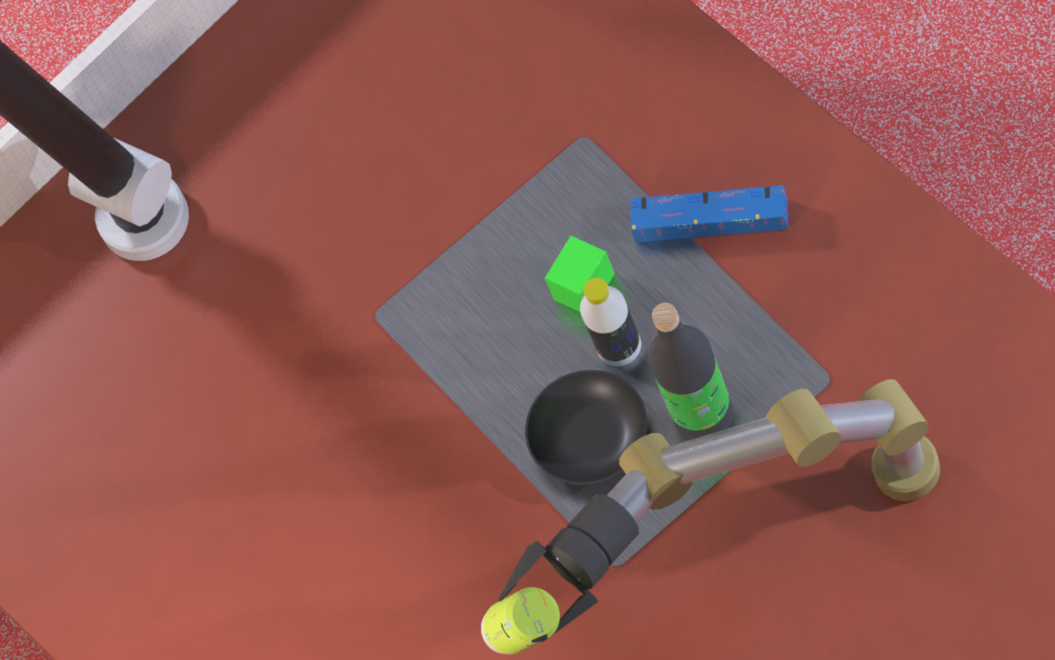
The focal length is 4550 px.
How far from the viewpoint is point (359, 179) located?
5.84 m

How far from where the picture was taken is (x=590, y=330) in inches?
219.85

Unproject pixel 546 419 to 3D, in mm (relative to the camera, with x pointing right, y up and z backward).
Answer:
(24, -111, -5639)

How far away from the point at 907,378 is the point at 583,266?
42.5cm

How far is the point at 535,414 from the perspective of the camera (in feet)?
18.48

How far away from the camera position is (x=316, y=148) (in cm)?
587.4

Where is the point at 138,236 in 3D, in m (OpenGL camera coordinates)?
(-0.499, 0.120, -5.830)

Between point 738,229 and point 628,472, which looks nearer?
point 628,472

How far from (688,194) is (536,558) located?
0.64m

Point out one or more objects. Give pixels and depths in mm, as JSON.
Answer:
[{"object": "jar", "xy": [520, 621], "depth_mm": 5199}, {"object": "box", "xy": [709, 214], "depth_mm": 5683}]

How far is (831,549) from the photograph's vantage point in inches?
217.08

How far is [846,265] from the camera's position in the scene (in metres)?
5.67

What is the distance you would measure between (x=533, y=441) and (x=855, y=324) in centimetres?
42.4

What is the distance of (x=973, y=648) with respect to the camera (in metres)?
5.43

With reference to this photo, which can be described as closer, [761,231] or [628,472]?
[628,472]

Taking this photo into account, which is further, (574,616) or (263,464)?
(263,464)

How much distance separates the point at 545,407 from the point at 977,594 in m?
0.59

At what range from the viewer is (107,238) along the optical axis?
19.152ft
